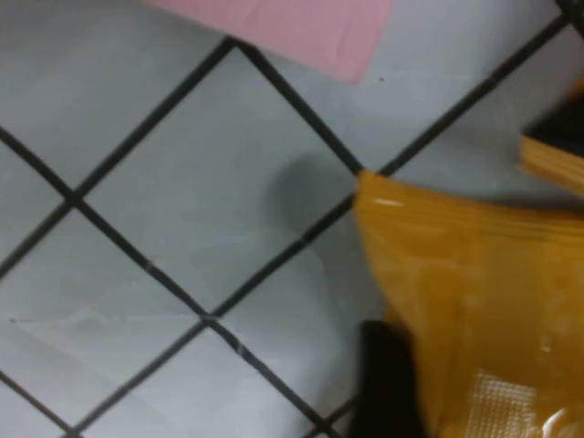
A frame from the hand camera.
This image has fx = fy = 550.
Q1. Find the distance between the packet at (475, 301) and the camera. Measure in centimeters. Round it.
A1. 12 centimeters

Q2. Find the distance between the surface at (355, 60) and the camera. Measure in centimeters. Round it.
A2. 11 centimeters

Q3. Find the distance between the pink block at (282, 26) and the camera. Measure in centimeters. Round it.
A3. 11 centimeters

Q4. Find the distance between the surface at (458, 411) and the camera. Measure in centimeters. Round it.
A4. 13 centimeters

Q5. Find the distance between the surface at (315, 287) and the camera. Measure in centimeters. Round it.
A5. 13 centimeters

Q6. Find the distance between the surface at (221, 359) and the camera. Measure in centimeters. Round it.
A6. 14 centimeters

